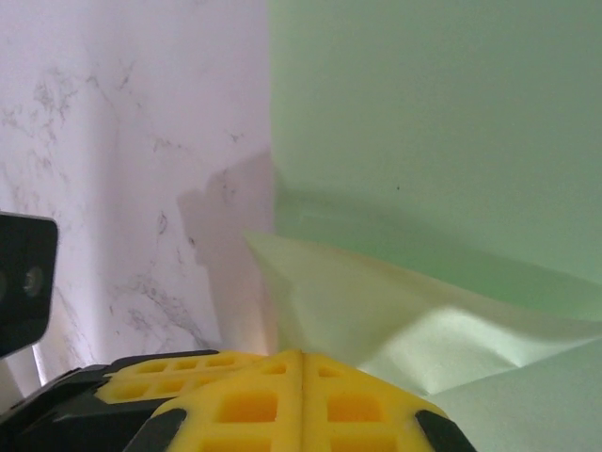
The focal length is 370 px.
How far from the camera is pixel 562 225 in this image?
6.8cm

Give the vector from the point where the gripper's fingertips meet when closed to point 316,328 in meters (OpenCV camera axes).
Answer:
(0.004, -0.005, 0.023)

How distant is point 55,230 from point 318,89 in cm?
10.9

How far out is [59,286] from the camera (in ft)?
1.14

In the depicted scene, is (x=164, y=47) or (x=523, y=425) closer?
(x=523, y=425)

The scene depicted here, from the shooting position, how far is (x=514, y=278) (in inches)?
2.99

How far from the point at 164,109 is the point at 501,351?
15.0 cm

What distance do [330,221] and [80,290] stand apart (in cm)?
27.5

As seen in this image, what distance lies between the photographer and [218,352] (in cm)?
14.5

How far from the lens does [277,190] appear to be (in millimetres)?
119

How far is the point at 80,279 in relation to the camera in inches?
11.59

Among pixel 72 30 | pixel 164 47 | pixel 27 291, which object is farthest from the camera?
pixel 72 30

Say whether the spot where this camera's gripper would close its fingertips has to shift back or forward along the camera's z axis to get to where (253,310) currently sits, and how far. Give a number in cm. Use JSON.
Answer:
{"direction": "forward", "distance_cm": 4.7}

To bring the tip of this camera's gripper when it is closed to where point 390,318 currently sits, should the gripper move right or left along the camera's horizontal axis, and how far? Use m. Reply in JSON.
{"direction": "right", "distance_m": 0.022}

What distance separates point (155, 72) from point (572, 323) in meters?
0.17

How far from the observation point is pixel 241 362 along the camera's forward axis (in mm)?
134

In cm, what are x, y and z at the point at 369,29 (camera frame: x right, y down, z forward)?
(1.6, -4.7, 8.7)

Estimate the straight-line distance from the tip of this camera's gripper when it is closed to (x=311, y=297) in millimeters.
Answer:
27

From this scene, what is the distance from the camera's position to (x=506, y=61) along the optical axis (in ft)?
0.23

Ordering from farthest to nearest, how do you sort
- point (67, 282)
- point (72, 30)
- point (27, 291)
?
point (67, 282) → point (72, 30) → point (27, 291)

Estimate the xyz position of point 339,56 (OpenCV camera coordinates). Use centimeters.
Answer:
(1.0, -4.4, 9.4)

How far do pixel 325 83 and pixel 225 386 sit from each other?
77 mm

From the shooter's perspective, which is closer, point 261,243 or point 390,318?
point 390,318

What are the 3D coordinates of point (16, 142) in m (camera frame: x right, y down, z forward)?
(-0.277, -0.084, 0.357)

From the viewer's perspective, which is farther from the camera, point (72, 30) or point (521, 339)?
point (72, 30)

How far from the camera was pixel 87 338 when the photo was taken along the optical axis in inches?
12.39
